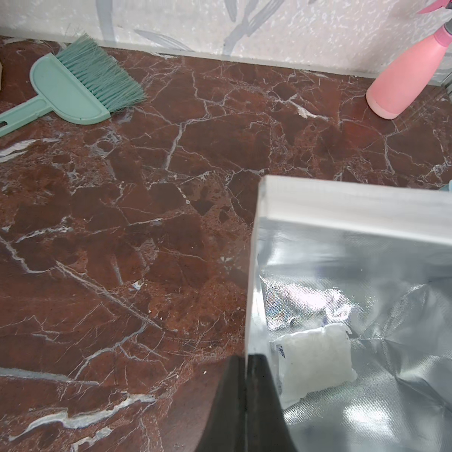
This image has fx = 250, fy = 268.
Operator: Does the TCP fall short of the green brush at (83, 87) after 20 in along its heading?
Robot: nope
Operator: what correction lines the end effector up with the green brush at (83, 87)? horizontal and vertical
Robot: left by 9.1 in and up by 3.5 in
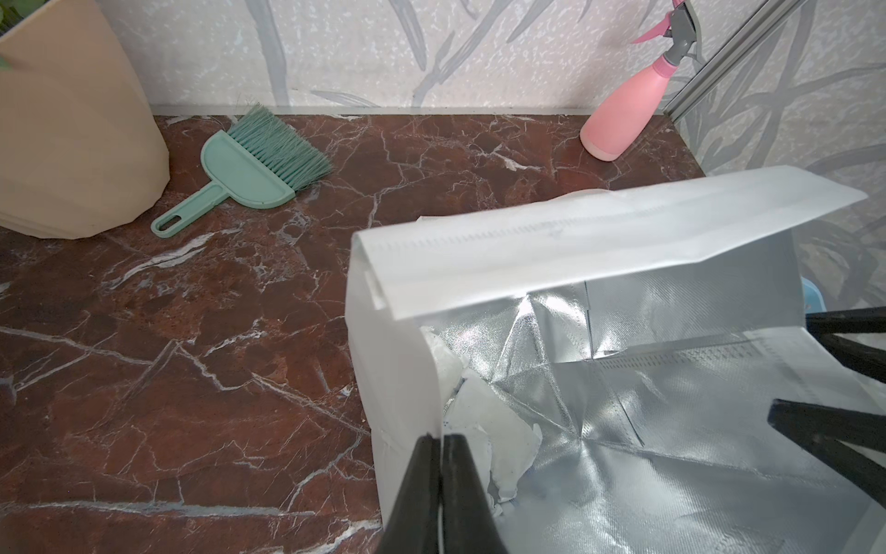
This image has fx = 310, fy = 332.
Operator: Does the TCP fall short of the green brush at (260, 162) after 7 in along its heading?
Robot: yep
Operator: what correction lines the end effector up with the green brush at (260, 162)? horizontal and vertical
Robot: left by 8.8 in and up by 1.2 in
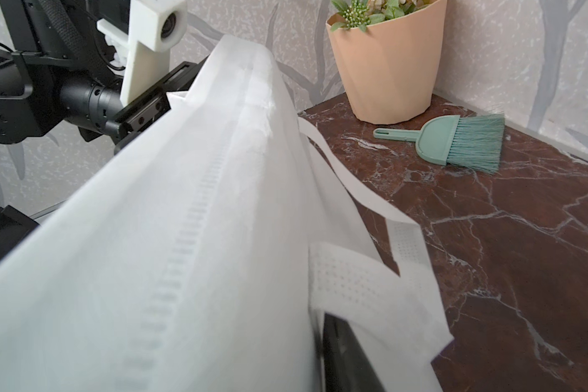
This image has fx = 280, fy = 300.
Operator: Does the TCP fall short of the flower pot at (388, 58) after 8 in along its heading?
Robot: yep
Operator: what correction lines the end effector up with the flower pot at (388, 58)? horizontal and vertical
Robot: right by 5.9 in and up by 1.0 in
